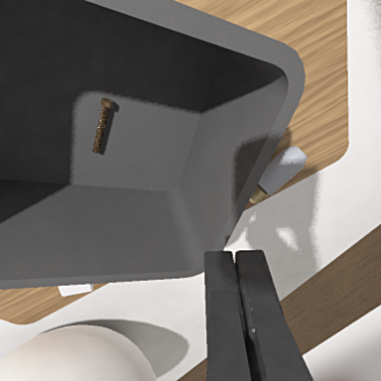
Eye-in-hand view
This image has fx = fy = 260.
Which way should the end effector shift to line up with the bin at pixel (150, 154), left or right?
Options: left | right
left
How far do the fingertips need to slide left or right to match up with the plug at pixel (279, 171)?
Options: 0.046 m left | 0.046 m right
0.046 m right
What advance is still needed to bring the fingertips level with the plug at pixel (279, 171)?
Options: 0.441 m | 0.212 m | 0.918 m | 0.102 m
0.102 m
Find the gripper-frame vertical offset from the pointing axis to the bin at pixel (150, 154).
0.005 m up
